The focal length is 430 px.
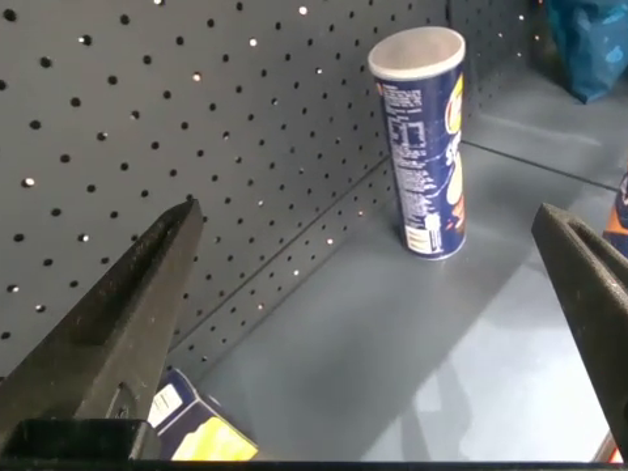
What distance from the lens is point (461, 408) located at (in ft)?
1.09

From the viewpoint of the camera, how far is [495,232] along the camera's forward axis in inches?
17.03

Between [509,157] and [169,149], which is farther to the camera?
[509,157]

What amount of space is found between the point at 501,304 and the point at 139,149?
325 mm

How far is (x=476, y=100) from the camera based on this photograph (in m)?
0.53

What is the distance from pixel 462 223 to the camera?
419 mm

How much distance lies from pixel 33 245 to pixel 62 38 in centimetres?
12.4

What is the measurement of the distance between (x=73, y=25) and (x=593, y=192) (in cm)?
47.2

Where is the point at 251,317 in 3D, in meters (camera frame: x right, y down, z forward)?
(-0.062, 0.081, 0.428)

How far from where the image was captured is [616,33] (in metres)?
0.48

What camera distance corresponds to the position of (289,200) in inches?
15.95

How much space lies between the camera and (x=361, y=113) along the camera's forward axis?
41.6cm

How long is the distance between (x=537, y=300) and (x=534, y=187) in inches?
5.73

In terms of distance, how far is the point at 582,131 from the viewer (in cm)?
49.7

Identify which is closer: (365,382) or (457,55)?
(457,55)

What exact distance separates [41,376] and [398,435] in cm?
31.1

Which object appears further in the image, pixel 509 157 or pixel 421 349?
pixel 509 157

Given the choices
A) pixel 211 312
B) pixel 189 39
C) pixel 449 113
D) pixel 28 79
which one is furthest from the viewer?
pixel 211 312

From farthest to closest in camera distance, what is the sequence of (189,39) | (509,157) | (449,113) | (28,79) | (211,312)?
(509,157) > (211,312) > (449,113) > (189,39) > (28,79)

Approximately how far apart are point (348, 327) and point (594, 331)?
0.32m

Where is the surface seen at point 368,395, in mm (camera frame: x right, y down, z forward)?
(46, 136, 358)

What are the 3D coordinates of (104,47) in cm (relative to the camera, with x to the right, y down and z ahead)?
(-12.3, -11.0, 25.4)

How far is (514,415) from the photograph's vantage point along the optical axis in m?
0.32
